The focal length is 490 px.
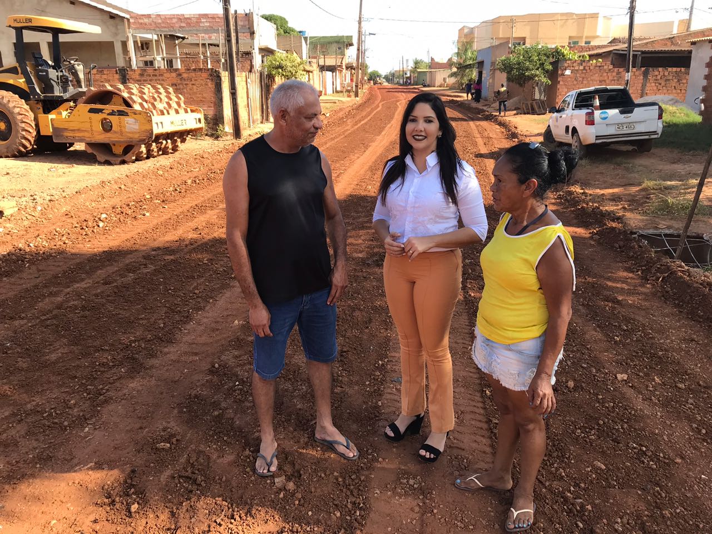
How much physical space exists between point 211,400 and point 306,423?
68 cm

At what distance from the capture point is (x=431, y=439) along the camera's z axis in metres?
2.78

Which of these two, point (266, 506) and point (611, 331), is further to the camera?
point (611, 331)

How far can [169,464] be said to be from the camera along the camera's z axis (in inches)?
106

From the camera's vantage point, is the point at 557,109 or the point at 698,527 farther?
the point at 557,109

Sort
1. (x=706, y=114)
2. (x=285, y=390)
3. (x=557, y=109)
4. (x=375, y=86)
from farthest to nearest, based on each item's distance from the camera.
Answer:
(x=375, y=86), (x=706, y=114), (x=557, y=109), (x=285, y=390)

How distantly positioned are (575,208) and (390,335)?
553 centimetres

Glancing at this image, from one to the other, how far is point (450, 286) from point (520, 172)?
0.72 meters

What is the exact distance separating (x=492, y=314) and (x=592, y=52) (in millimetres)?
29422

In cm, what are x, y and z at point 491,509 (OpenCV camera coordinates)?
(67, 120, 244)

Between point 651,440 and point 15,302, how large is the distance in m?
5.25

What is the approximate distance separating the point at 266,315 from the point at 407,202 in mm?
901

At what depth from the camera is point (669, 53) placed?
24.2m

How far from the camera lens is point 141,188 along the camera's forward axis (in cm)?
906

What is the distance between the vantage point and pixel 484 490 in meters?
2.56

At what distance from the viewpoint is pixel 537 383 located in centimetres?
203

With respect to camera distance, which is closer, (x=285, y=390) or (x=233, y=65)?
(x=285, y=390)

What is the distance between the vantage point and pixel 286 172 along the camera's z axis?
2.35m

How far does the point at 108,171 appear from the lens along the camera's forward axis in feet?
34.2

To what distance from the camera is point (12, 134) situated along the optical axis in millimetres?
11102

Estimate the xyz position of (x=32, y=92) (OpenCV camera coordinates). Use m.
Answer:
(-7.50, -4.05, 11.41)

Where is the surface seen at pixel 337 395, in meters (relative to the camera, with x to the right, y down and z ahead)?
(-0.13, 0.88, 3.36)

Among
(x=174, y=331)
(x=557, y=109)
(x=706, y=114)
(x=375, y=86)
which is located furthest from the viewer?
(x=375, y=86)
